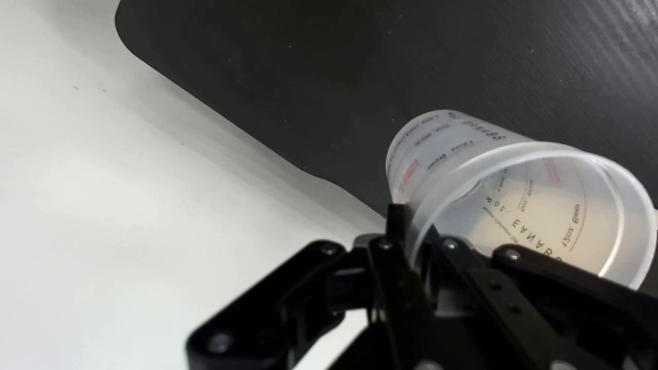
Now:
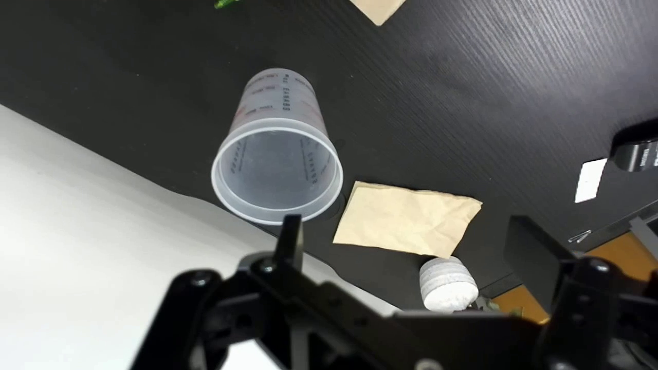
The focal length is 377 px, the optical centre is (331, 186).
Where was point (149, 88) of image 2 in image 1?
[299, 61]
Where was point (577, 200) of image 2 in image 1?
out of view
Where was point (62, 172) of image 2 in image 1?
[200, 144]
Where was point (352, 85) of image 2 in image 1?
[529, 61]
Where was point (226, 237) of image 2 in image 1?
[346, 223]
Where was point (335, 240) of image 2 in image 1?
hidden
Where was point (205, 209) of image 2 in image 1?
[329, 192]
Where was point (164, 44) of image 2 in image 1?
[322, 12]
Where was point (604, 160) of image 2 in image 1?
out of view
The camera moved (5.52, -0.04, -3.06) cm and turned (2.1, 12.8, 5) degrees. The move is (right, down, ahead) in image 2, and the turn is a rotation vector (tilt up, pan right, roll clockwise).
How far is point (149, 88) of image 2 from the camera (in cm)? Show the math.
In image 1: (299, 61)
Lens distortion: small
Without the rotation = (299, 61) rotated by (-2.1, -12.8, -5) degrees = (201, 78)
Shift in x = 201 − 149 = 52 px
Pixels from centre = 201 − 331 = -130 px
Depth = (focal length × move right − pixels from centre × move ahead) ÷ shift = (377 × 5.52 − (-130) × (-3.06)) ÷ 52 = (2081.04 − 397.8) ÷ 52 = 1683.24 ÷ 52 = 32.4 cm
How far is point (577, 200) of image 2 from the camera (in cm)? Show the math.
In image 1: out of view, so can't triangulate
Depth ≈ 49.1 cm
